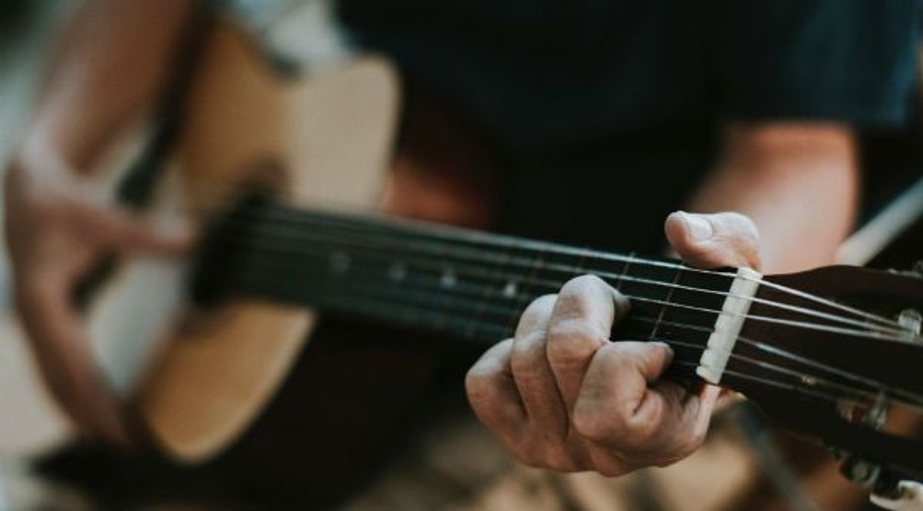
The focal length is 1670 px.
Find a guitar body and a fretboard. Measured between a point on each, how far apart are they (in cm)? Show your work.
Guitar body: at (199, 185), depth ≈ 133.0 cm
Fretboard: at (445, 277), depth ≈ 101.9 cm
Gap across the image ≈ 21.1 cm
Depth gap = 133.0 − 101.9 = 31.1 cm
Total distance = √(gap across the image² + depth gap²) = √(21.1² + 31.1²) = 37.6 cm
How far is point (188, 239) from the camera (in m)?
1.283
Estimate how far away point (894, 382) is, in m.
0.778
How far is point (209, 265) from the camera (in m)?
1.263
